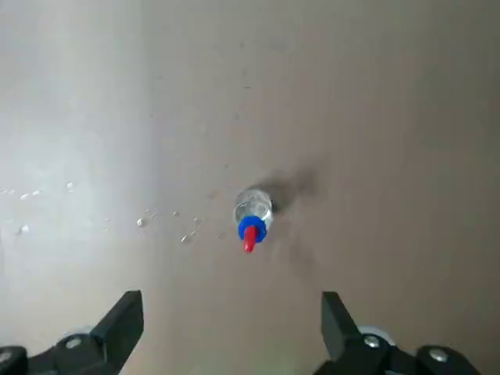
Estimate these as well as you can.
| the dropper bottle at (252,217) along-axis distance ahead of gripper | 8.5 inches. |
